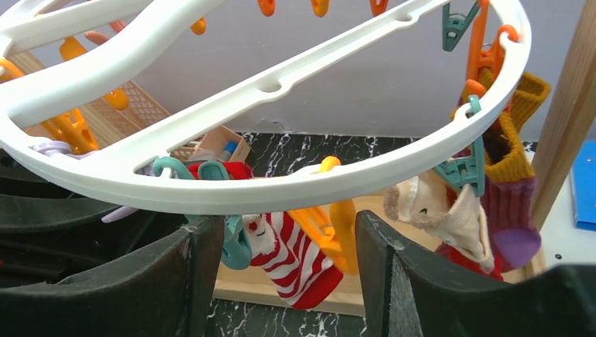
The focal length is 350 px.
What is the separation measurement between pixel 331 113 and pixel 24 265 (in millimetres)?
644

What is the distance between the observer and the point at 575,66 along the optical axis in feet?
0.801

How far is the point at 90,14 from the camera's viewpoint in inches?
8.95

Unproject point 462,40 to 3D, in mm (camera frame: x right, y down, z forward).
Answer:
(258, -201, 540)

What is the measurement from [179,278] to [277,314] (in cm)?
52.2

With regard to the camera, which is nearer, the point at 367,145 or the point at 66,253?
the point at 66,253

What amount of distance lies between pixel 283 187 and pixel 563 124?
262 millimetres

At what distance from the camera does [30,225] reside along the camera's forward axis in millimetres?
174

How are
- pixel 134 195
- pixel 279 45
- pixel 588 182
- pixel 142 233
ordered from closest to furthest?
pixel 134 195 < pixel 142 233 < pixel 588 182 < pixel 279 45

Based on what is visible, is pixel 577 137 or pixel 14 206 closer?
pixel 14 206

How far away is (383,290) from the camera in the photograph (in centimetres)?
9.7

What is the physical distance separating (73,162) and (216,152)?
69.0 cm

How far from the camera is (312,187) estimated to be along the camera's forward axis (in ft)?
0.429

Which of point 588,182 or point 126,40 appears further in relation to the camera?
point 588,182

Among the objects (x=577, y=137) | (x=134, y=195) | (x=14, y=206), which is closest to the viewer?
(x=134, y=195)

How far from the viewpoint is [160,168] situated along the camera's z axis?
14.6 centimetres

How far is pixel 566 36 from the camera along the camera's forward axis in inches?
19.03

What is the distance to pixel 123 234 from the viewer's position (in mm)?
212

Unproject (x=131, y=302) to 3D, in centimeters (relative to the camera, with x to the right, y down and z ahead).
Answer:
(-3.3, 2.7, 6.9)

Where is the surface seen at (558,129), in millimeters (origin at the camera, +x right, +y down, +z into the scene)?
(216, -33, 281)

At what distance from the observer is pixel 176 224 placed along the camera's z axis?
22.5 cm

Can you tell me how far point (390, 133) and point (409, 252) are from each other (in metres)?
0.678

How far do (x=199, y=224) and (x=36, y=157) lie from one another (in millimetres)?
73
